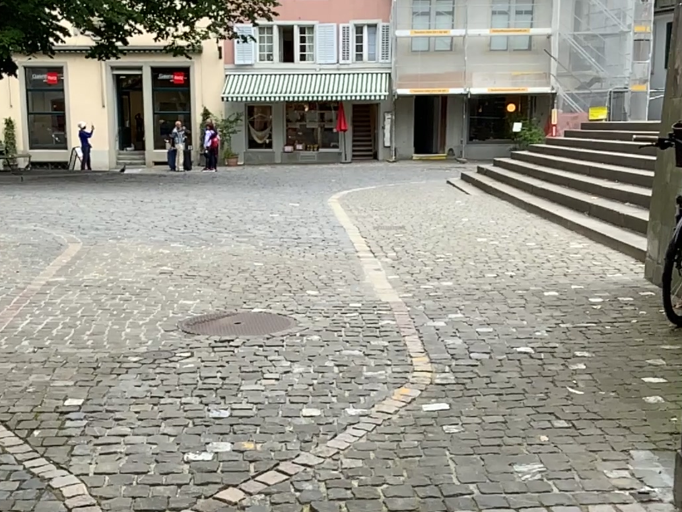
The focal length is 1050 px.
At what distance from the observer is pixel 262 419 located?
438cm

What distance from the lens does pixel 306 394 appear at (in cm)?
473

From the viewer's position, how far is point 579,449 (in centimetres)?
400

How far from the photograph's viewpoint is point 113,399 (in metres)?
4.60
